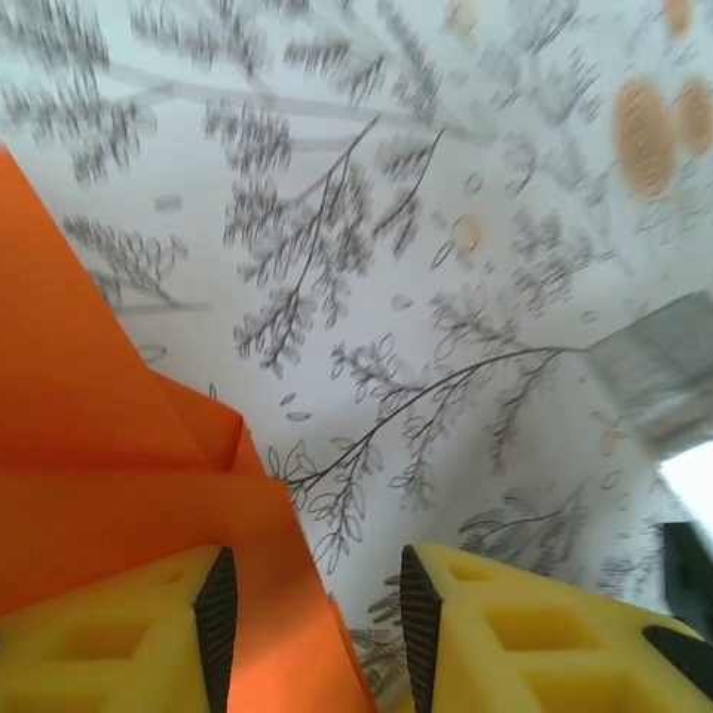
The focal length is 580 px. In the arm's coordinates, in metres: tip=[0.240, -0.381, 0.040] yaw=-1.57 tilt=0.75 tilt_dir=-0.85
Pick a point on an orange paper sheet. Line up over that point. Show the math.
Orange paper sheet: at (14, 464)
Spot straight below the gripper: (288, 554)
Gap right in the picture ≈ -0.044 m
Gap up in the picture ≈ 0.021 m
Picture right, in the arm's axes = (cos(yaw), sin(yaw)) = (cos(-1.57), sin(-1.57)) = (0.001, -1.000)
Picture up, in the arm's axes = (-sin(yaw), cos(yaw)) = (1.000, 0.001)
Move = gap right × picture right + gap up × picture up = -0.044 × (0.001, -1.000) + 0.021 × (1.000, 0.001) = (0.021, 0.044) m
New position = tip + move = (0.240, -0.381) + (0.021, 0.044) = (0.261, -0.337) m
Distance to move = √(0.021² + 0.044²) = 0.049 m
Lined up already (within 0.02 m)? 0.049 ≥ 0.02, so no
